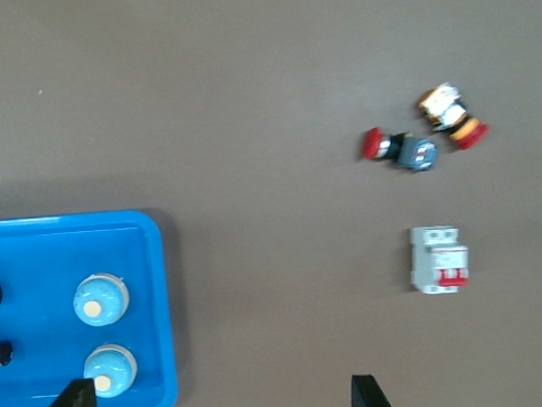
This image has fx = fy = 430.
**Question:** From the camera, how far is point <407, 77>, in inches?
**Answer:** 20.9 in

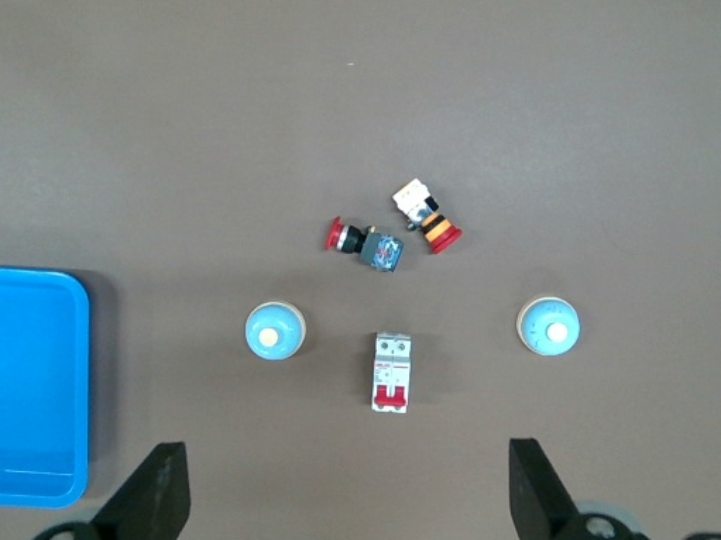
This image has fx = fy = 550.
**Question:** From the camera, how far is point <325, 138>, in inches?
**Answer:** 23.0 in

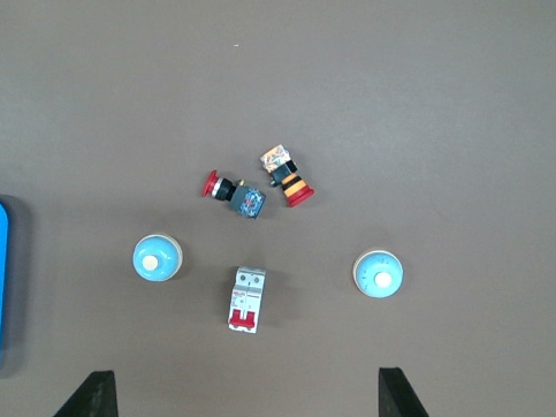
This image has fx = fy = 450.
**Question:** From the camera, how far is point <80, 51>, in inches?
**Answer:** 22.9 in

